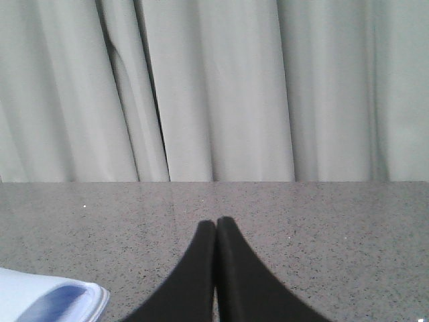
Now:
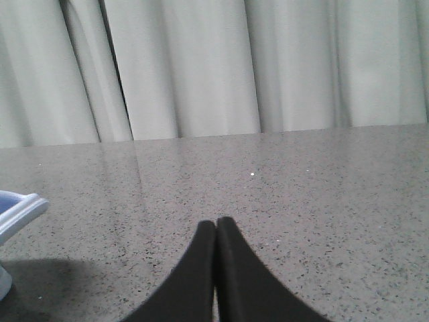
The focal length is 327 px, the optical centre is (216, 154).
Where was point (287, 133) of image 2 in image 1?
[323, 183]
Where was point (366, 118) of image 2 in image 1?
[404, 172]
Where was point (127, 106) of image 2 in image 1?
[166, 149]
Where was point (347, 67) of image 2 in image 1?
[385, 121]
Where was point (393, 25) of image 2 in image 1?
out of view
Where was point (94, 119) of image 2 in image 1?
[134, 159]
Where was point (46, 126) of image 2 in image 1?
[89, 164]
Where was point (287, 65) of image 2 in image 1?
[323, 117]
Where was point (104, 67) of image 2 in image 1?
[147, 113]
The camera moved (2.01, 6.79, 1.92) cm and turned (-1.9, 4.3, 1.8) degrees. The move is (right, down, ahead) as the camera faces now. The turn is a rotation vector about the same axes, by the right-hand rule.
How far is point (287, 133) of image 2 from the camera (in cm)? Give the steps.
Match in image 1: (323, 183)
Lens distortion: small
Without the rotation = (323, 183) rotated by (1.9, -4.3, -1.8) degrees = (297, 169)
Parallax in y = 169 − 133 = 36 px
Pixels from centre = 169 − 154 = 15 px
Depth = (focal length × move down − pixels from centre × move ahead) ÷ parallax = (327 × 6.79 − 15 × 1.92) ÷ 36 = (2220.33 − 28.8) ÷ 36 = 2191.53 ÷ 36 = 60.9 cm
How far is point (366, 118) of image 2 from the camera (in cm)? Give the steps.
Match in image 1: (404, 172)
Lens distortion: small
Without the rotation = (404, 172) rotated by (1.9, -4.3, -1.8) degrees = (373, 155)
Parallax in y = 155 − 118 = 37 px
Pixels from centre = 155 − 154 = 1 px
Depth = (focal length × move down − pixels from centre × move ahead) ÷ parallax = (327 × 6.79 − 1 × 1.92) ÷ 37 = (2220.33 − 1.92) ÷ 37 = 2218.41 ÷ 37 = 60.0 cm
